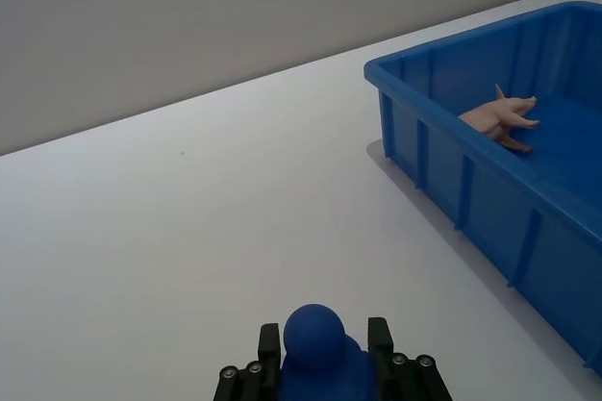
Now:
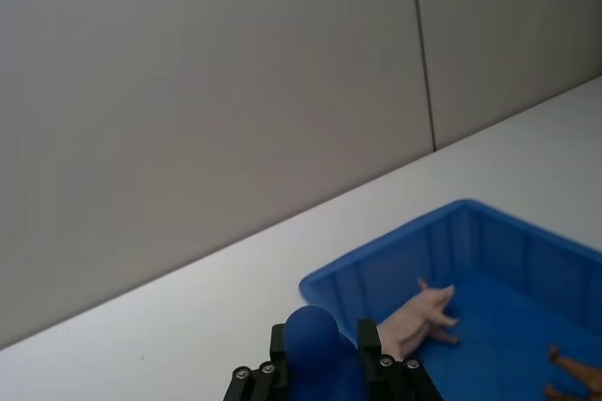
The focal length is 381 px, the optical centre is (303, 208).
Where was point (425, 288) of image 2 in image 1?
[502, 97]
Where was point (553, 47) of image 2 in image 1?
out of view
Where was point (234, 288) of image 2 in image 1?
[278, 103]
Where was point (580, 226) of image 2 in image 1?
out of view
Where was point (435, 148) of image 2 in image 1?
out of view
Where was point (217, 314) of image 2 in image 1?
[260, 122]
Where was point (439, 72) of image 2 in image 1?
out of view
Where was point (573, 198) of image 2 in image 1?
out of view
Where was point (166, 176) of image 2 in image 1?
out of view
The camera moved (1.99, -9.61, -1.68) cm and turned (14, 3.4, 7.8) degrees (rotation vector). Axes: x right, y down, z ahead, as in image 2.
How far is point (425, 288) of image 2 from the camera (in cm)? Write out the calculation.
Same point in image 1: (502, 97)
Lens distortion: small
With the camera's turn undone = (502, 97) rotated by (-14, -3.4, -7.8) degrees = (456, 172)
Shift in y = 172 − 288 = -116 px
Pixels from centre = 172 − 208 = -36 px
Depth = (focal length × move down − pixels from centre × move ahead) ÷ shift = (381 × (-9.61) − (-36) × (-1.68)) ÷ (-116) = (-3661.41 − 60.48) ÷ (-116) = -3721.89 ÷ (-116) = 32.1 cm
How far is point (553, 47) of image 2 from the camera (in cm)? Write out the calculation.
Same point in image 1: out of view, so can't triangulate
Estimated depth ≈ 65.9 cm
